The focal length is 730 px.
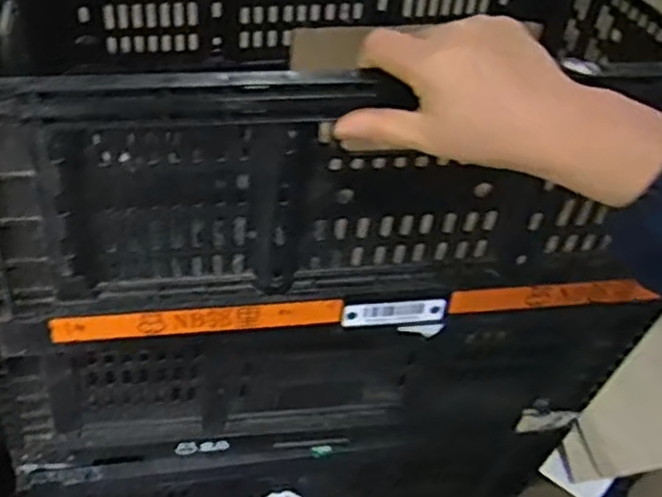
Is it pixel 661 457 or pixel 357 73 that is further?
pixel 661 457

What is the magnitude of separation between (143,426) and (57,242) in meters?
0.286

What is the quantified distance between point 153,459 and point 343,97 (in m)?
0.457

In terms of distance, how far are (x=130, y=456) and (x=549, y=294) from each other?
421 mm

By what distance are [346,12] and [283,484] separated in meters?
0.536

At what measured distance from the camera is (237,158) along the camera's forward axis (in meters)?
0.462

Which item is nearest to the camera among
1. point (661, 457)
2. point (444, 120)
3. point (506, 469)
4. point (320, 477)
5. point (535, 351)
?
point (444, 120)

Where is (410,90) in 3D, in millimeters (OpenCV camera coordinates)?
(44, -91, 426)

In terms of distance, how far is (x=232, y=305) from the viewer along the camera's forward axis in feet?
1.794

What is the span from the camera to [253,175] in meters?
0.475

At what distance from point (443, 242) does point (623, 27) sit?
0.352 meters

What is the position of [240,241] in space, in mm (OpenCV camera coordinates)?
(-66, -5, 513)

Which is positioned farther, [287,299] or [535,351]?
[535,351]

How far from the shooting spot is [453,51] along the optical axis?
0.410m

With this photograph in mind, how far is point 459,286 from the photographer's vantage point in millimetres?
591

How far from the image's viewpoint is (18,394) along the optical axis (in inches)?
24.07

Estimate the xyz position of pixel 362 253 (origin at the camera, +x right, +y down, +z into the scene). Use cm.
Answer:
(2.1, 0.3, 55.1)

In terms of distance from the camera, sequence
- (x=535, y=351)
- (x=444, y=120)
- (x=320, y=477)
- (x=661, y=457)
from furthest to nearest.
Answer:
(x=661, y=457) > (x=320, y=477) > (x=535, y=351) > (x=444, y=120)

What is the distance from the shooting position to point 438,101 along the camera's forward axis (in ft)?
1.368

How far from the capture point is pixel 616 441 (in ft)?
4.150

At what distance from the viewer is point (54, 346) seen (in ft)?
1.682

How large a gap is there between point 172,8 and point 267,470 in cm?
50.6

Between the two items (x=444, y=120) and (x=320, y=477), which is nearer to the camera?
(x=444, y=120)
